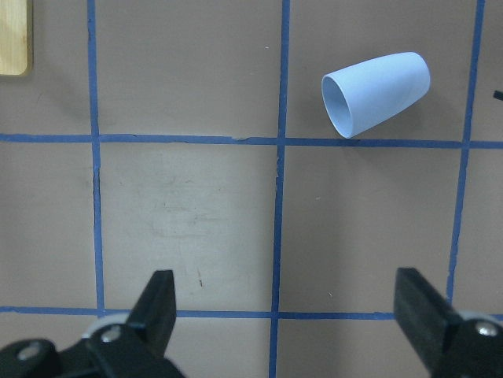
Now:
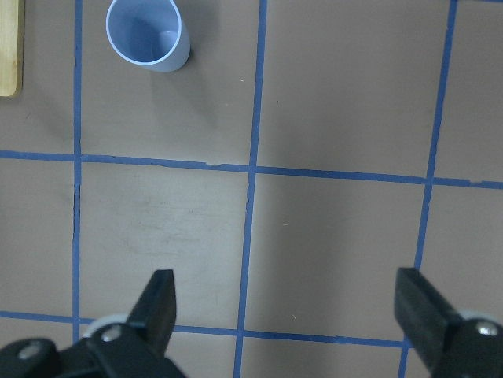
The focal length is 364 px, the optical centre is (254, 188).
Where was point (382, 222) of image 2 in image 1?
[419, 191]
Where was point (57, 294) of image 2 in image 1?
[80, 284]
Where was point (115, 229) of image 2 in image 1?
[138, 212]
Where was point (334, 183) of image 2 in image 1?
[367, 152]
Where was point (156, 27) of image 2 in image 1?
out of view
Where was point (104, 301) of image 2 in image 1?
[130, 289]
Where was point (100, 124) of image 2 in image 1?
[117, 101]
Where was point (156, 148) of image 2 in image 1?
[178, 124]
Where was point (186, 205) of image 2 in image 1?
[213, 183]
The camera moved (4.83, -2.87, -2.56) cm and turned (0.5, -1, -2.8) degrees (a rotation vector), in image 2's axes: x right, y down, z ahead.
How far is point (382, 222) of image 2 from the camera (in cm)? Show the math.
In image 1: (419, 191)
Lens distortion: small
Corrected for the turn = (419, 191) rotated by (-0.5, 1, 2.8) degrees = (426, 202)
Disparity in x = 426 - 382 = 44 px
Pixels from centre = 426 - 254 = 172 px
Depth = (focal length * move right - pixels from centre * move ahead) / disparity = (364 * 4.83 - 172 * (-2.56)) / 44 = (1758.12 - (-440.32)) / 44 = 2198.44 / 44 = 50.0 cm
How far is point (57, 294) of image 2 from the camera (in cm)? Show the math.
In image 1: (80, 284)
Lens distortion: small
Corrected for the turn = (80, 284) rotated by (-0.5, 1, 2.8) degrees = (83, 278)
Disparity in x = 83 - 57 = 26 px
Pixels from centre = 83 - 254 = -171 px
Depth = (focal length * move right - pixels from centre * move ahead) / disparity = (364 * 4.83 - (-171) * (-2.56)) / 26 = (1758.12 - 437.76) / 26 = 1320.36 / 26 = 50.8 cm
